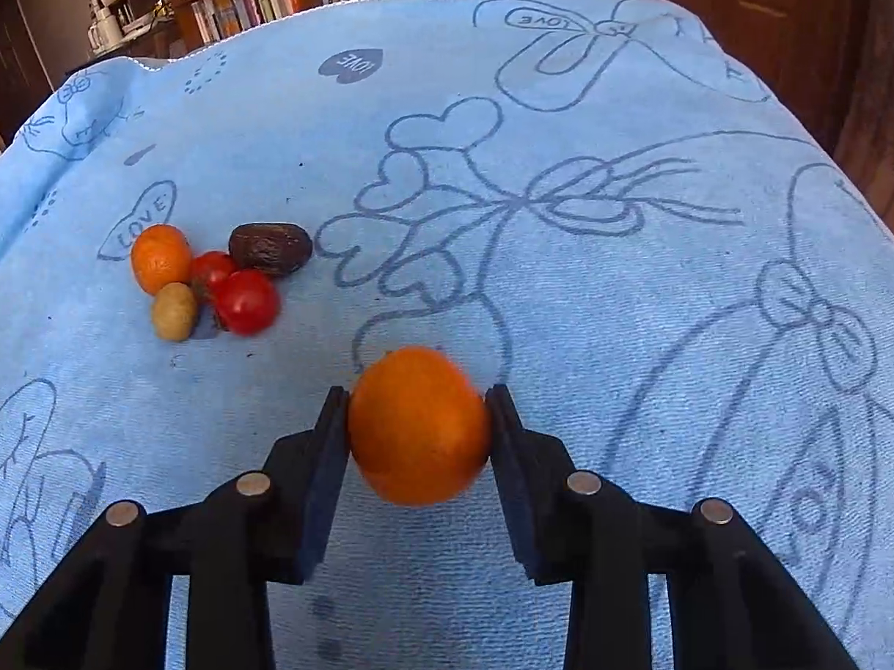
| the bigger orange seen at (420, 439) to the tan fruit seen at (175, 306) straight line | 14.5 centimetres |
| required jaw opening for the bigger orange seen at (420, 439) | 3.4 centimetres |
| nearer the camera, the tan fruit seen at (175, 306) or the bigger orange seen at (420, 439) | the bigger orange |
